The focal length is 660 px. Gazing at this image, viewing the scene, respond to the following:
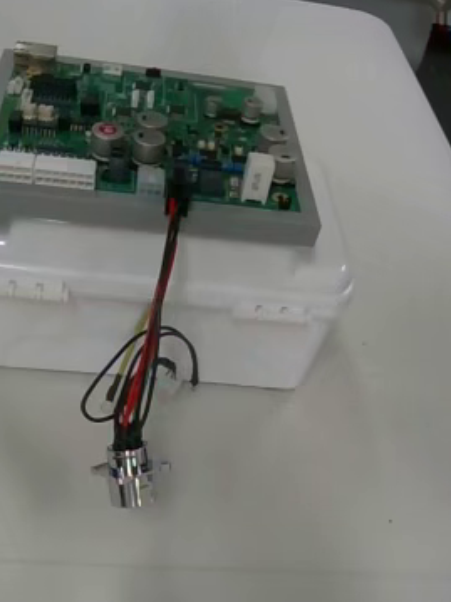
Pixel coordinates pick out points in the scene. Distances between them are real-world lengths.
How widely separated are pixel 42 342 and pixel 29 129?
0.415 ft

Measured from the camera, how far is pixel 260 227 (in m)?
0.358

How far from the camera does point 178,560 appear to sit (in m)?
0.360

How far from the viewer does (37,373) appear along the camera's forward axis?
44.0 centimetres

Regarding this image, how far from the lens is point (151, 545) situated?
0.364m

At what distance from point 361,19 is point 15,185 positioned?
2.857 ft

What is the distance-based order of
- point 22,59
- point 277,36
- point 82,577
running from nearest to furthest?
point 82,577, point 22,59, point 277,36

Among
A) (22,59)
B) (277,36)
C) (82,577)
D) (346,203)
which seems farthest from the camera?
(277,36)

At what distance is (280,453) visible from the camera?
0.430m

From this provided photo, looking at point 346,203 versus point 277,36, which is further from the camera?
point 277,36

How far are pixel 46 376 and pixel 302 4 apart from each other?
835mm

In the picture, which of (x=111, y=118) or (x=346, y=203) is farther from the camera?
(x=346, y=203)

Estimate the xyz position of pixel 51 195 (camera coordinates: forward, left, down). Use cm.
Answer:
(34.3, 8.9, -5.3)

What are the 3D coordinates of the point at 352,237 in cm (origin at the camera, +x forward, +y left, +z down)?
(63.2, -11.9, -5.8)

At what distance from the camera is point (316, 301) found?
1.280 feet

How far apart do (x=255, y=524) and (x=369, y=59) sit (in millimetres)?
756

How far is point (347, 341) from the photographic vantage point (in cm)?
52.4

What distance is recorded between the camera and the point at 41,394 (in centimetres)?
42.7

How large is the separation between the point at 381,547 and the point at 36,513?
20.9cm

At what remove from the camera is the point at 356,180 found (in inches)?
27.82

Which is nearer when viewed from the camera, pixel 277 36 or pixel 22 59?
pixel 22 59

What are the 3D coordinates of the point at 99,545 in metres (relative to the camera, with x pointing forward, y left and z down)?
(0.358, 0.071, 0.139)

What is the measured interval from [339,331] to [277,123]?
177 millimetres
